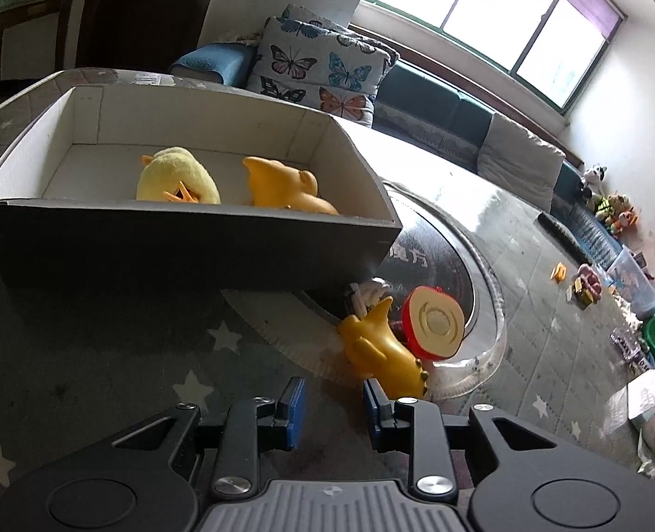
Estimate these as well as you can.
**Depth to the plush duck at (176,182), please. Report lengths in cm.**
20.9 centimeters

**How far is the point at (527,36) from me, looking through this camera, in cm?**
201.2 centimeters

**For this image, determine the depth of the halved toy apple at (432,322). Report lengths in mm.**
249 millimeters

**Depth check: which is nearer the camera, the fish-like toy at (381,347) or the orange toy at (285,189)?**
the fish-like toy

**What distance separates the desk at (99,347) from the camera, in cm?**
16.6 centimeters

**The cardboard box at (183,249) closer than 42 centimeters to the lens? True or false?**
true

